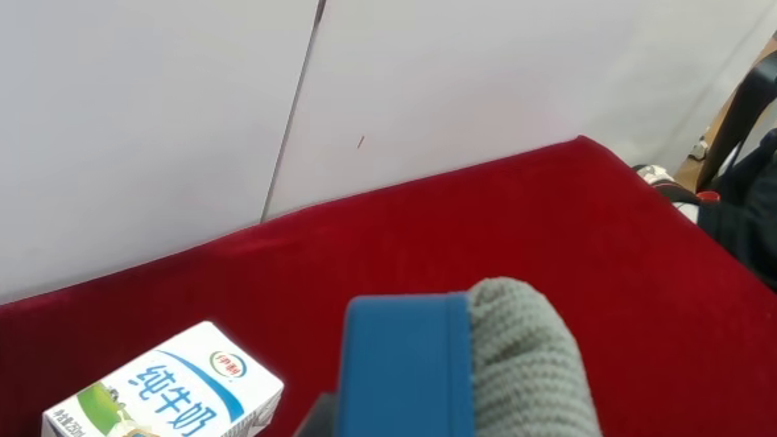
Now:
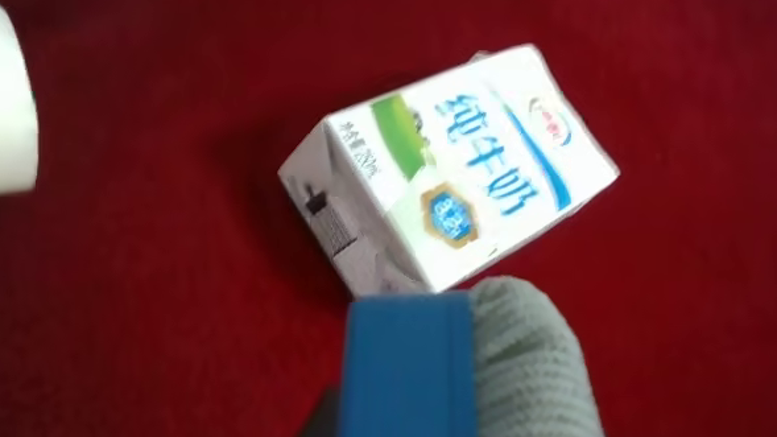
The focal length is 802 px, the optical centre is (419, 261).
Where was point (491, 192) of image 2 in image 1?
[176, 424]
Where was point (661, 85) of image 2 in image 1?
hidden
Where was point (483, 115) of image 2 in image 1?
[171, 375]
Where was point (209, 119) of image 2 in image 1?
out of view
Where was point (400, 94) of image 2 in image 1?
[101, 381]
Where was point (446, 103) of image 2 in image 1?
[138, 376]
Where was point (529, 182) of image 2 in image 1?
[210, 409]
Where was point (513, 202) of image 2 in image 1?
[195, 426]
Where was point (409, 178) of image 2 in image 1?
[106, 433]
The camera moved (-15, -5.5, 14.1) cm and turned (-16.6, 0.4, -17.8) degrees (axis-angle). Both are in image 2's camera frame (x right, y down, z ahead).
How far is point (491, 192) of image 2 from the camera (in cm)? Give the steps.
In image 1: (176, 424)
Lens distortion: small
With the camera's turn undone = (176, 424) rotated by (16.6, -0.4, 17.8) degrees = (168, 110)
Disparity in x = 168 − 491 = -323 px
Pixels from centre = 168 − 419 = -251 px
Depth = (focal length × move right − pixels from centre × move ahead) ÷ disparity = (802 × (-15) − (-251) × 14.1) ÷ (-323) = (-12030 − (-3539.1)) ÷ (-323) = -8490.9 ÷ (-323) = 26.3 cm
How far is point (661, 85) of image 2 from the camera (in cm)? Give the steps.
In image 1: hidden, so can't triangulate
Estimated depth ≈ 41.2 cm
